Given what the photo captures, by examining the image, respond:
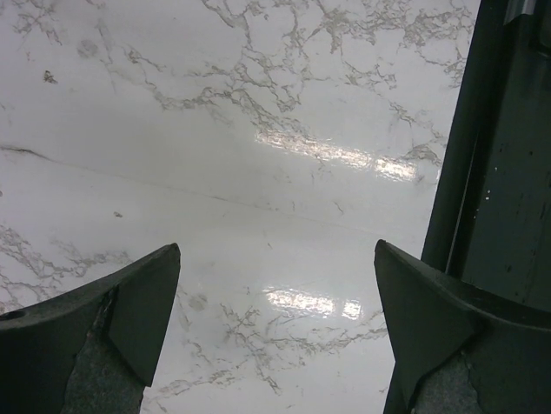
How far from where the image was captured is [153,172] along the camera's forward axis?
0.245 meters

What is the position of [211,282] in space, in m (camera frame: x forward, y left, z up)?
(0.255, 0.048, -0.056)

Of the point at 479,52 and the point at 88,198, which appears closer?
the point at 88,198

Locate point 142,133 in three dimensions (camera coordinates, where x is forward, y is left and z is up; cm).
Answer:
(24.3, 9.4, 5.2)

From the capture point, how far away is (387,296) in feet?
0.441

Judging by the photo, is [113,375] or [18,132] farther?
[18,132]

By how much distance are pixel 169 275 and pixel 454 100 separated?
0.264m

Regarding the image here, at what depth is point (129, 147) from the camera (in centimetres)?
24.2

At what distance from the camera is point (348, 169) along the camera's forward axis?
0.267m

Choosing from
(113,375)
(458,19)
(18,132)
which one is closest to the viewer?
(113,375)

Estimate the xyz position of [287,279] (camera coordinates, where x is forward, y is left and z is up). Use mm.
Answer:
(263, -9, -56)

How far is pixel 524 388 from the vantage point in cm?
6.0

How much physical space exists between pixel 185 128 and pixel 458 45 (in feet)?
0.757

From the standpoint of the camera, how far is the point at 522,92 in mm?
285

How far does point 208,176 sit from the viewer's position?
0.824 ft

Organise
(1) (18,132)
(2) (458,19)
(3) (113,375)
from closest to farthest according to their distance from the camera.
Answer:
(3) (113,375), (1) (18,132), (2) (458,19)

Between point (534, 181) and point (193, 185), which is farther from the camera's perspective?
point (534, 181)

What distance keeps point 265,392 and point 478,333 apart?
231 mm

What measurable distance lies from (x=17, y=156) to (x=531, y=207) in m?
0.402

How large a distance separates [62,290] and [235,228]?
0.129 meters

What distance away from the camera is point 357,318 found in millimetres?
273

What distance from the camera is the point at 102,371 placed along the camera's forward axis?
8.5 cm

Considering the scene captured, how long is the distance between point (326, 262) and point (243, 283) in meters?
0.066
